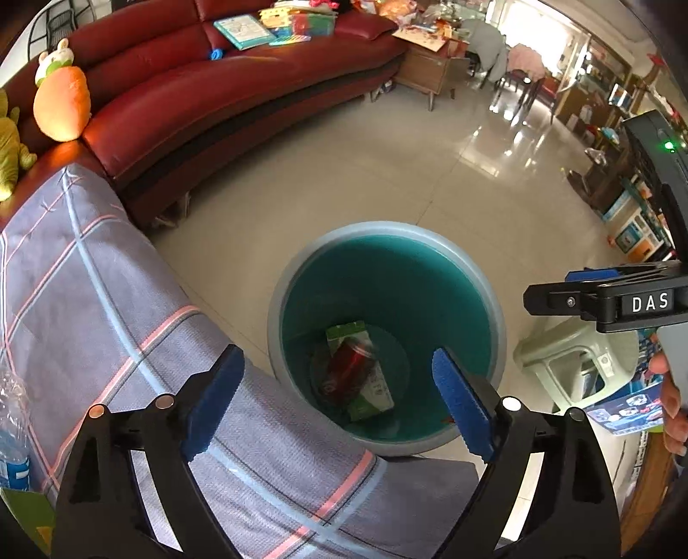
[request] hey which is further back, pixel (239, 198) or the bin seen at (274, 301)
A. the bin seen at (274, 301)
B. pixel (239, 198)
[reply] B.
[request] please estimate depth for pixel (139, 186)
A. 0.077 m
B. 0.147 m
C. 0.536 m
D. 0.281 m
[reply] C.
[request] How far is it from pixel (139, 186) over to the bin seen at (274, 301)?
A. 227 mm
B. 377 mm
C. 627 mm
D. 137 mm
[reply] C.
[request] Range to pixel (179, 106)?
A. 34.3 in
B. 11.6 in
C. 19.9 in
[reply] C.
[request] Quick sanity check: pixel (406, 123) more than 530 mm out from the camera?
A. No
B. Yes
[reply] B.
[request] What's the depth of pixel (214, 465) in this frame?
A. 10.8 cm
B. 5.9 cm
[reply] A.
